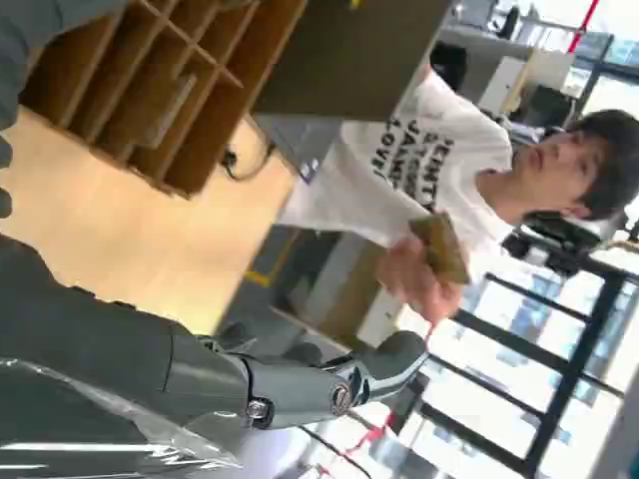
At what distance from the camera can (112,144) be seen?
297mm

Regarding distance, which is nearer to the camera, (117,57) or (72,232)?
(117,57)

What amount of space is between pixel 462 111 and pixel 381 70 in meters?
0.497

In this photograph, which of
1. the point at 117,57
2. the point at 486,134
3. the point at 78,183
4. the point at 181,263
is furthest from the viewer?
the point at 486,134

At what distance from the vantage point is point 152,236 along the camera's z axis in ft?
1.725

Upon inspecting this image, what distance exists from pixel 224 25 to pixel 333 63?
0.533ft

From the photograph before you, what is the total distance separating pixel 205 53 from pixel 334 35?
21.1 centimetres

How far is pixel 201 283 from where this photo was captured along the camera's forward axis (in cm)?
66.9

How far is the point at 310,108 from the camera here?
449mm

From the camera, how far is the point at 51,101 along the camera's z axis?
0.268 meters

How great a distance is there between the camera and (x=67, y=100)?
0.869 feet

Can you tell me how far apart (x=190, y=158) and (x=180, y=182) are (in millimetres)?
21

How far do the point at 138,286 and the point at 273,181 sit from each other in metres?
0.287

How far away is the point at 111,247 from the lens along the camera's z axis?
0.477m

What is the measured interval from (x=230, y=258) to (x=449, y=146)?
473 millimetres

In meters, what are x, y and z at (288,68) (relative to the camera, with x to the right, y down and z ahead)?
(-0.038, -0.203, 0.511)

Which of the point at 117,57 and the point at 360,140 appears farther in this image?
the point at 360,140

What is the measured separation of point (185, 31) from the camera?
0.300 metres

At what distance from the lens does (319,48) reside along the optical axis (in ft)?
1.591

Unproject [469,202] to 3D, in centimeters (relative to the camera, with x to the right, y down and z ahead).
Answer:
(28.7, -7.2, 84.7)

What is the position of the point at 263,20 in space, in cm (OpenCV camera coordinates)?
(-4.6, -17.6, 34.3)

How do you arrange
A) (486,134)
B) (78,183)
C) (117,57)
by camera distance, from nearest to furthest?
1. (117,57)
2. (78,183)
3. (486,134)
